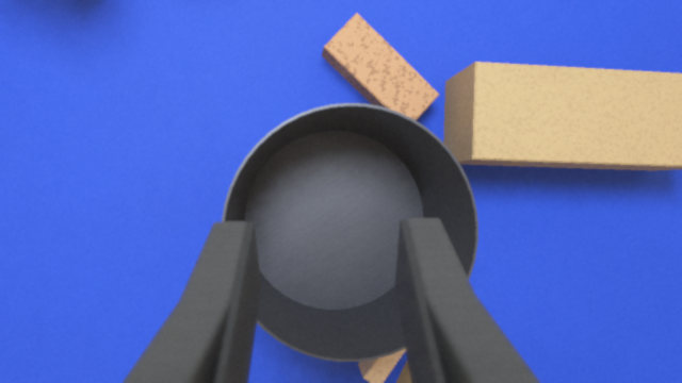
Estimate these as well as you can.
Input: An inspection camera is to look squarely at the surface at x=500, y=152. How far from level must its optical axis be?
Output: About 89°
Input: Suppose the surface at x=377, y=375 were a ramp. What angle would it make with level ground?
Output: About 0°
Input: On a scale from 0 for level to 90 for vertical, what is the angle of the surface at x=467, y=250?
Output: About 90°
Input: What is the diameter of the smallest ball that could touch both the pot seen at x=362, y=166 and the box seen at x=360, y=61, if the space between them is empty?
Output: About 0.010 m
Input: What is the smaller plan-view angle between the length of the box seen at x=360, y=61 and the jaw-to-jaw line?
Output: About 44°
